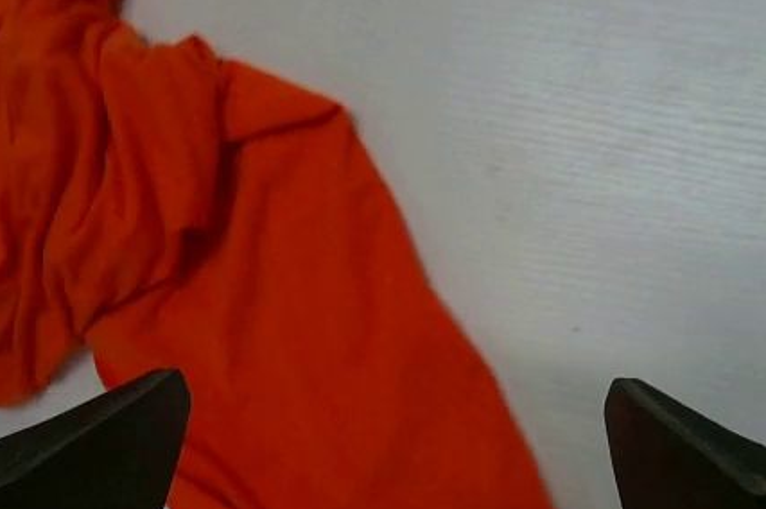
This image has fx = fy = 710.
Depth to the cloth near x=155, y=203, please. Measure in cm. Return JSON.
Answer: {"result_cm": 34.6}
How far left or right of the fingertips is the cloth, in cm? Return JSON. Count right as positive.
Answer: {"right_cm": -12.8}
